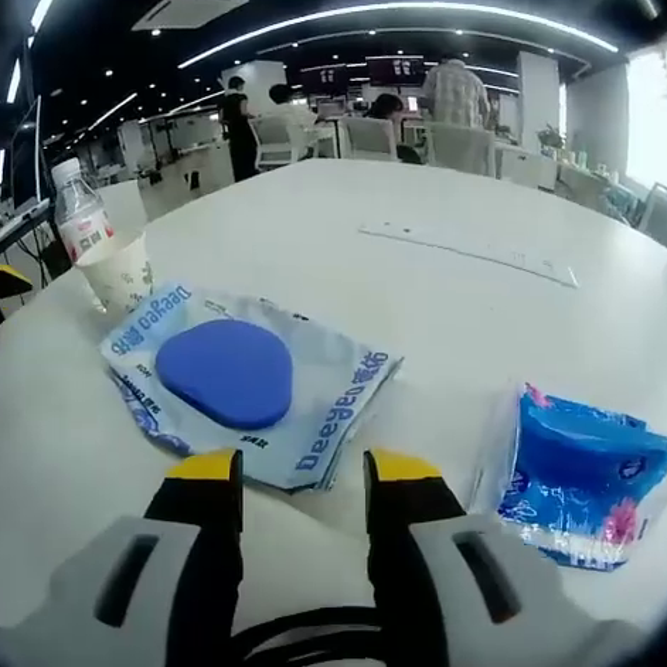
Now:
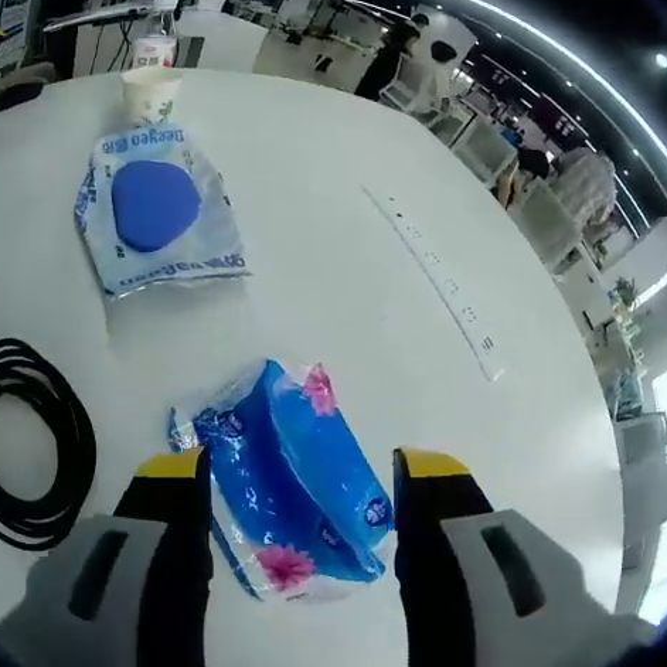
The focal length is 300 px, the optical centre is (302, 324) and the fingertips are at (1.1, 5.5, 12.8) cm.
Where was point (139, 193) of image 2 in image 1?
[204, 369]
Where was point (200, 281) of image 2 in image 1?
[376, 398]
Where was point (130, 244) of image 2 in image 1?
[252, 426]
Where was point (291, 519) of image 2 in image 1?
[592, 488]
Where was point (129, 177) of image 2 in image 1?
[174, 361]
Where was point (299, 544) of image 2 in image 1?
[614, 499]
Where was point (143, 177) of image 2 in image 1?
[190, 351]
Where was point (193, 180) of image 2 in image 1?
[243, 321]
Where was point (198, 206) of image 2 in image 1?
[278, 339]
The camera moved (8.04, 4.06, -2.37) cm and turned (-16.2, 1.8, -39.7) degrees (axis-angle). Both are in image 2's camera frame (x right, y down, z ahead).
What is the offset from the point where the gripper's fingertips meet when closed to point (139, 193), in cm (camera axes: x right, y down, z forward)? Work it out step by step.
In image 1: (204, 369)
Lens distortion: too large to triangulate
Depth ≈ 20.7 cm
Right of the camera ≈ -13.7 cm
Down from the camera ≈ -11.0 cm
Offset = (right, down, depth) − fingertips = (-13.7, -11.0, 20.7) − (1.1, 5.5, 12.8) = (-14.8, -16.5, 7.9) cm
Would the fingertips close on that exact spot? no
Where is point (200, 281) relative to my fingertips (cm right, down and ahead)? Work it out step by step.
In image 1: (376, 398)
Lens distortion: small
Corrected for the turn = (376, 398) rotated by (16.2, -1.8, 39.7) degrees = (330, 343)
Disparity in x = 330 − 200 = 130 px
Pixels from centre = 330 − 302 = 28 px
Depth = (focal length × move right − pixels from centre × move ahead) ÷ disparity = (300 × 8.04 − 28 × (-2.37)) ÷ 130 = (2412 − (-66.36)) ÷ 130 = 2478.36 ÷ 130 = 19.1 cm
Right of the camera ≈ -6.8 cm
Down from the camera ≈ -2.9 cm
Offset = (right, down, depth) − fingertips = (-6.8, -2.9, 19.1) − (1.1, 5.5, 12.8) = (-7.9, -8.4, 6.3) cm
Would the fingertips close on that exact spot? no
